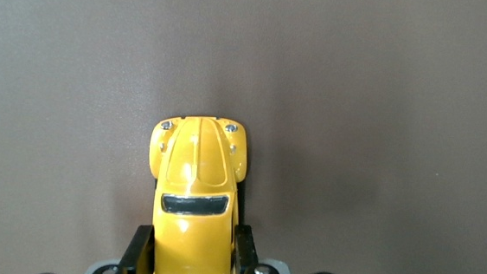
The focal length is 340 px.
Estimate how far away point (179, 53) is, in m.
0.173
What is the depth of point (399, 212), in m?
0.174
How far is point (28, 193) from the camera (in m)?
0.175
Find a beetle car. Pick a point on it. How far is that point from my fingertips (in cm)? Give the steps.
Where the fingertips would meet: at (193, 243), depth: about 16.4 cm
Beetle car: at (197, 155), depth: about 15.0 cm
Forward = object depth - fingertip depth = 15.0 - 16.4 = -1.4 cm
Right of the fingertips: about 0.3 cm
Down from the fingertips: about -4.5 cm
Total distance = sqrt(forward^2 + right^2 + down^2) = sqrt((-1.4)^2 + 0.3^2 + (-4.5)^2) = 4.7 cm
